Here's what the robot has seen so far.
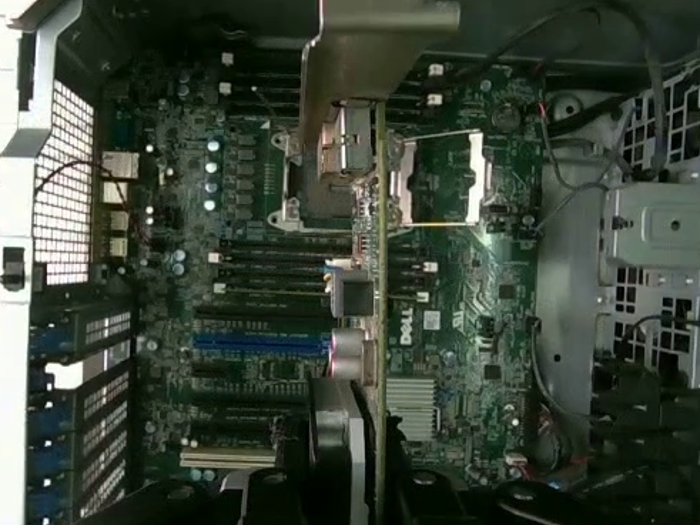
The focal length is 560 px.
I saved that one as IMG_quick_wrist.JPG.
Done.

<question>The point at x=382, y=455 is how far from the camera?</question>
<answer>11.7 centimetres</answer>
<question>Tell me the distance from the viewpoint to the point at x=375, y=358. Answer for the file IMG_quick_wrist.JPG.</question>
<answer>13.8 centimetres</answer>
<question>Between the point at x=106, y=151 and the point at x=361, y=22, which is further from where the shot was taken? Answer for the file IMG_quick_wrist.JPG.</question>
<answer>the point at x=106, y=151</answer>
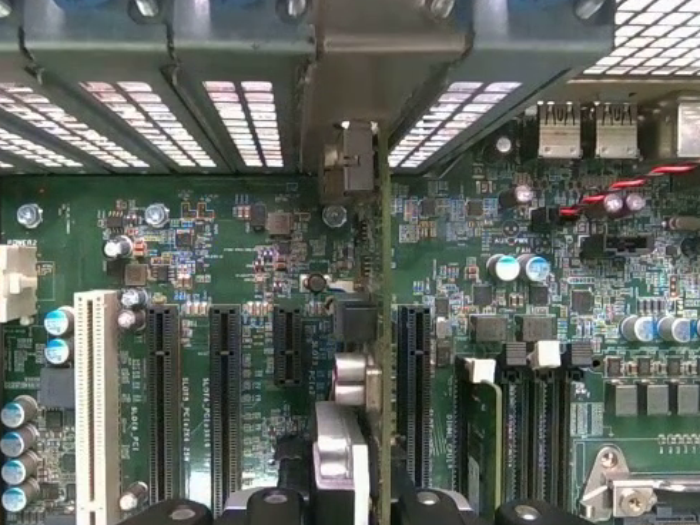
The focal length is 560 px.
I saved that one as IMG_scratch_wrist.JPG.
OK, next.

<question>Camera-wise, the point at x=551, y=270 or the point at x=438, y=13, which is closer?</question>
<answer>the point at x=438, y=13</answer>
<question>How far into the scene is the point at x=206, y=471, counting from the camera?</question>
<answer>18.1 centimetres</answer>
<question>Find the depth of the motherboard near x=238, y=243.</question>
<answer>18.4 centimetres</answer>
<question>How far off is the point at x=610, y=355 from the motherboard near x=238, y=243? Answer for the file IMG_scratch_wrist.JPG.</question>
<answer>13.1 centimetres</answer>
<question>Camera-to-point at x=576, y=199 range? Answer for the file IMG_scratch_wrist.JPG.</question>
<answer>19.4 centimetres</answer>
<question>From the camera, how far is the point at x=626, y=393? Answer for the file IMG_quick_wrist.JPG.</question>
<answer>34.6 centimetres</answer>
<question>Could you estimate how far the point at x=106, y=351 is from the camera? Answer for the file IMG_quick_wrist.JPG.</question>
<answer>32.7 centimetres</answer>
